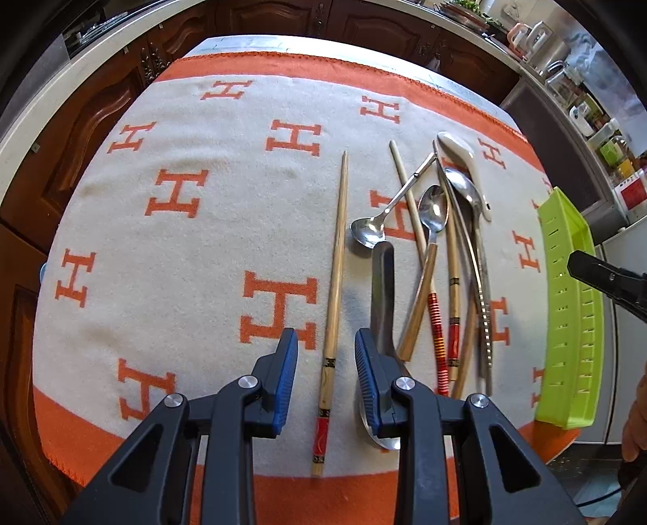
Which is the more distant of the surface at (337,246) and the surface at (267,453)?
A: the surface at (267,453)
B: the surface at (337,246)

B

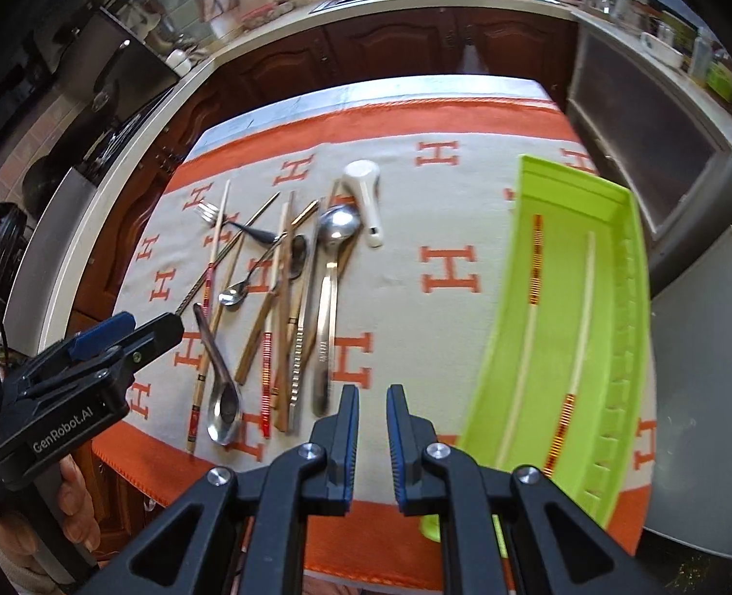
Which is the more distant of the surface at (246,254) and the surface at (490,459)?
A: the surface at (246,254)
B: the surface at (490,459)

A

